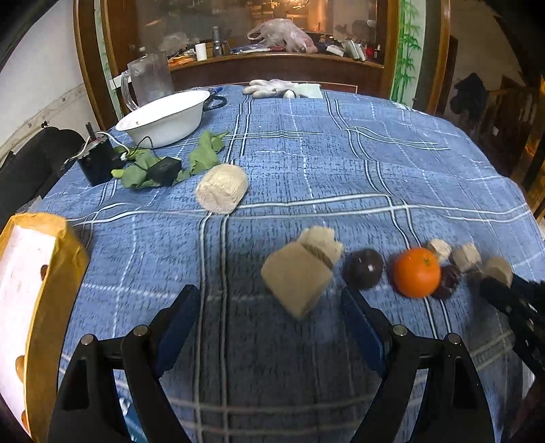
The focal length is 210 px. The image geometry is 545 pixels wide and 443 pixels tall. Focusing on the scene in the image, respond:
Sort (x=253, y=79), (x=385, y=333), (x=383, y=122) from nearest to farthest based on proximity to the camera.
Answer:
1. (x=385, y=333)
2. (x=383, y=122)
3. (x=253, y=79)

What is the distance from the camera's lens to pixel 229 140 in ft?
0.82

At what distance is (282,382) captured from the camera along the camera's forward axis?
0.300ft

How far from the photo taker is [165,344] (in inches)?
2.58

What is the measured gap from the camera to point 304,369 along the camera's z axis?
0.10m

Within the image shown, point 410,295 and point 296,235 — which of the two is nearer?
point 410,295

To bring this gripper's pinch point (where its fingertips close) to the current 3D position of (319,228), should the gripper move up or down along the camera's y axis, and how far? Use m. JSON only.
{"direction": "up", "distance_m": 0.036}

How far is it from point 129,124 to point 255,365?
1.140 ft

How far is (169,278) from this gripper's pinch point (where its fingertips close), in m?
0.07

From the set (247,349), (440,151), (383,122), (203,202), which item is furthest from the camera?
(383,122)

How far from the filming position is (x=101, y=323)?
0.352 feet

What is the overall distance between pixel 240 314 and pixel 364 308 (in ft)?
0.23

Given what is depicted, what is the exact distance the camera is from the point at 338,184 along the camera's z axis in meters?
0.19

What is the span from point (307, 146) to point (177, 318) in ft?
0.72

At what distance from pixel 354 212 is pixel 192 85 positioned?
817 mm

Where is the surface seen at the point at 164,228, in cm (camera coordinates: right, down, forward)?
(-8.5, -0.1, 15.5)

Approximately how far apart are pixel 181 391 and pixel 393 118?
474mm

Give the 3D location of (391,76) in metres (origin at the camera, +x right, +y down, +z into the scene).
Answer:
(0.472, -0.601, 0.550)

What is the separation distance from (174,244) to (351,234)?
0.13 meters

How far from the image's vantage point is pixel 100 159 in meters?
0.20

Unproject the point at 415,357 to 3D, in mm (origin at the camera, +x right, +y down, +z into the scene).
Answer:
(51, 45, 51)

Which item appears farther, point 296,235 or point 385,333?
point 296,235

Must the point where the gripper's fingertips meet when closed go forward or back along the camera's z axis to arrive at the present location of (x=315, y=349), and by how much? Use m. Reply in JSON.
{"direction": "back", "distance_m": 0.028}

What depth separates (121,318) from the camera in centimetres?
11.2

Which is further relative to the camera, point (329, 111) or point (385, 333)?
point (329, 111)

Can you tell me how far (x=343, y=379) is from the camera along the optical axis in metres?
0.09

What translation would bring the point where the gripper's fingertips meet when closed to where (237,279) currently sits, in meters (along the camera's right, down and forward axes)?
(-0.021, -0.003, 0.001)
